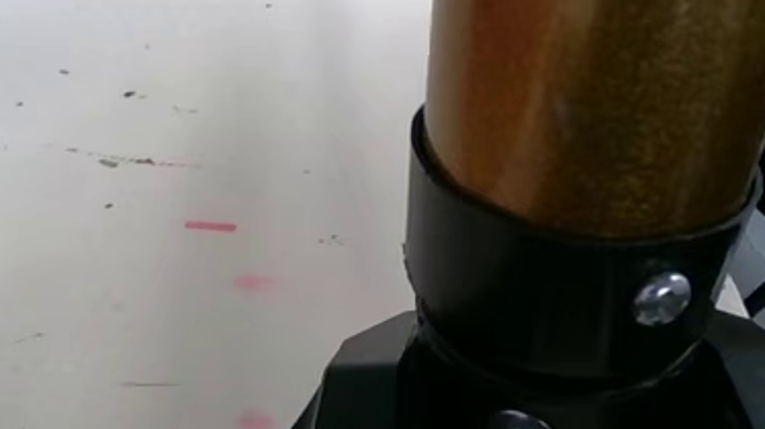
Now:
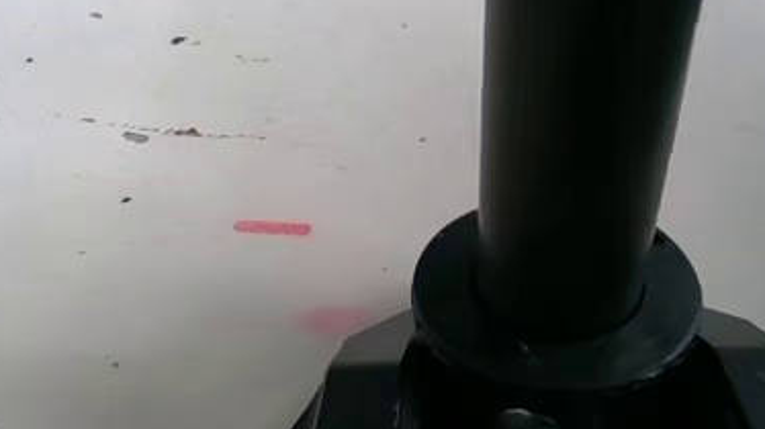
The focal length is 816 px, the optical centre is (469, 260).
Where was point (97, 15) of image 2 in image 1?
[65, 71]
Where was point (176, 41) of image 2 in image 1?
[128, 95]
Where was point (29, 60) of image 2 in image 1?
[20, 103]
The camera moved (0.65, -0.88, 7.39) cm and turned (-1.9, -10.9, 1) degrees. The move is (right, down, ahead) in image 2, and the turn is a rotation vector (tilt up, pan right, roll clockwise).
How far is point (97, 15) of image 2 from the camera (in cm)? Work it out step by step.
Same point in image 1: (65, 71)
Lens distortion: small
Corrected for the turn = (65, 71) rotated by (1.9, 10.9, -1) degrees = (238, 62)
Parallax in x = 238 - 97 = 141 px
Pixels from centre = 238 - 469 = -231 px
Depth = (focal length · move right - pixels from centre · move ahead) / parallax = (816 · 0.65 - (-231) · 7.39) / 141 = (530.4 - (-1707.09)) / 141 = 2237.49 / 141 = 15.9 cm
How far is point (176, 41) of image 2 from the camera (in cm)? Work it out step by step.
Same point in image 1: (128, 95)
Lens distortion: small
Corrected for the turn = (128, 95) rotated by (1.9, 10.9, -1) degrees = (294, 81)
Parallax in x = 294 - 176 = 118 px
Pixels from centre = 294 - 469 = -175 px
Depth = (focal length · move right - pixels from centre · move ahead) / parallax = (816 · 0.65 - (-175) · 7.39) / 118 = (530.4 - (-1293.25)) / 118 = 1823.65 / 118 = 15.5 cm
